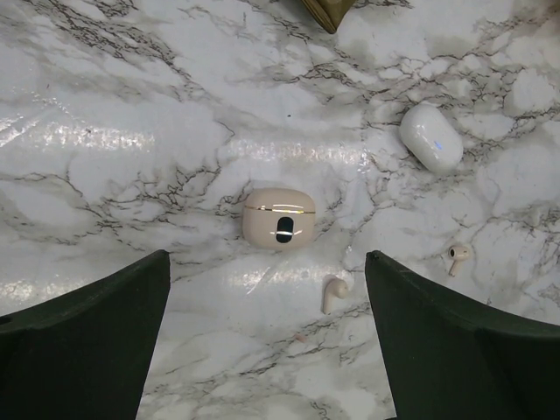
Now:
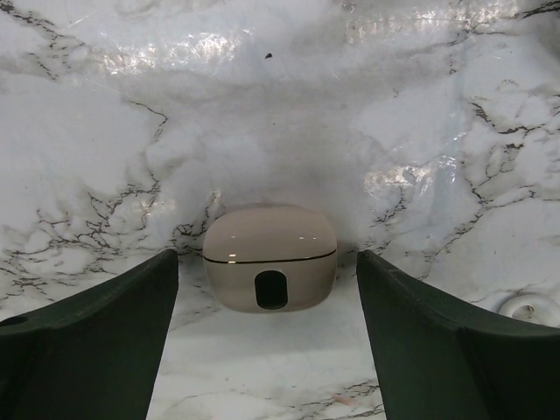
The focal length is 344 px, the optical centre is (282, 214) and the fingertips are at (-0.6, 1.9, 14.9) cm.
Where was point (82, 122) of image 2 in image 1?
[187, 126]
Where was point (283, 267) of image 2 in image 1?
[293, 215]
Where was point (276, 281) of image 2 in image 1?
[288, 224]
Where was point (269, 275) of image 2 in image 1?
[285, 219]
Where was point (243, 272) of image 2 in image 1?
[272, 216]
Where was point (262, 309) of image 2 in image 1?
[277, 242]
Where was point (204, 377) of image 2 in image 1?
[212, 316]
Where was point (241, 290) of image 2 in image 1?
[268, 228]
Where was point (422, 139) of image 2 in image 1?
[350, 169]
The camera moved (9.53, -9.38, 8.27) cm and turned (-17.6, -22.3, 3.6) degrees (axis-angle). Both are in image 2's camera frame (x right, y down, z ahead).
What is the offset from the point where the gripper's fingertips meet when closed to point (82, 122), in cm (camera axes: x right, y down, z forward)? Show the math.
Same point in image 1: (187, 126)
Lens distortion: small
With the camera's turn undone = (187, 126) rotated by (17.6, 22.3, -3.6) degrees = (311, 7)
Parallax in x = 311 - 82 = 229 px
Pixels from centre = 311 - 282 = 29 px
Depth = (focal length × move right - pixels from centre × move ahead) / parallax = (344 × 9.53 - 29 × 8.27) / 229 = (3278.32 - 239.83) / 229 = 3038.49 / 229 = 13.3 cm
Right of the camera = (x - centre x) × depth / focal length = (82 - 282) × 13.3 / 344 = -7.7 cm
Down from the camera = (y - centre y) × depth / focal length = (122 - 214) × 13.3 / 344 = -3.6 cm
From the fingertips = (right, down, depth) - fingertips = (-7.7, -3.6, 13.3) - (-0.6, 1.9, 14.9) = (-7.1, -5.5, -1.6) cm
Between the fingers? no
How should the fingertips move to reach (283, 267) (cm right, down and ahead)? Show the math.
Same point in image 1: (293, 215)
Lens distortion: small
With the camera's turn undone = (293, 215) rotated by (17.6, 22.3, -3.6) degrees = (438, 94)
Parallax in y = 94 - 267 = -173 px
Pixels from centre = 94 - 214 = -120 px
Depth = (focal length × move down - pixels from centre × move ahead) / parallax = (344 × (-9.38) - (-120) × 8.27) / (-173) = (-3226.72 - (-992.4)) / (-173) = -2234.32 / (-173) = 12.9 cm
Right of the camera = (x - centre x) × depth / focal length = (283 - 282) × 12.9 / 344 = 0.0 cm
Down from the camera = (y - centre y) × depth / focal length = (267 - 214) × 12.9 / 344 = 2.0 cm
From the fingertips = (right, down, depth) - fingertips = (0.0, 2.0, 12.9) - (-0.6, 1.9, 14.9) = (0.6, 0.1, -2.0) cm
Between the fingers? maybe
